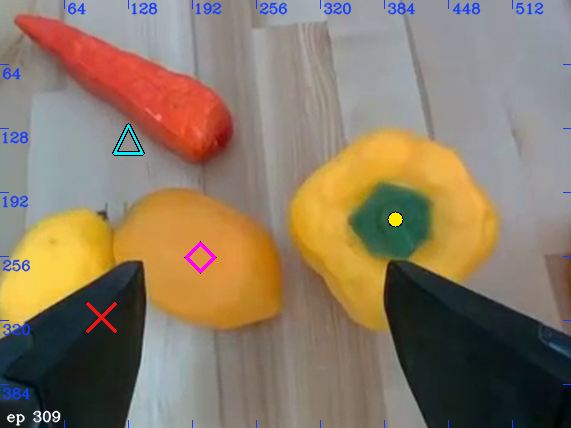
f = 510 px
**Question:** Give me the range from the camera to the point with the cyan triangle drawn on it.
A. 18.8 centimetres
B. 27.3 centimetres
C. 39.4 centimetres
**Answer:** B.

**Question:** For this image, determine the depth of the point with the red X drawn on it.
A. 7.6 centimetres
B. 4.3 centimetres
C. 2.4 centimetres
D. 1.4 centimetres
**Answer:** A.

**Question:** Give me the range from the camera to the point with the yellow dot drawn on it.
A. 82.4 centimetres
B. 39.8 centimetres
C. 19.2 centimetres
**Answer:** C.

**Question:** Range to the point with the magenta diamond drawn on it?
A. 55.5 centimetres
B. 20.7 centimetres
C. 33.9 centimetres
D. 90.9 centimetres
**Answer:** B.

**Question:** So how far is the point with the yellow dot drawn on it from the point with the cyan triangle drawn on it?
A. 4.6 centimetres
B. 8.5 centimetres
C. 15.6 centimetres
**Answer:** C.

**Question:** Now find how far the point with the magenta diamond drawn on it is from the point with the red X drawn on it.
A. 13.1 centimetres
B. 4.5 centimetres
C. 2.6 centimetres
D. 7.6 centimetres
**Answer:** A.

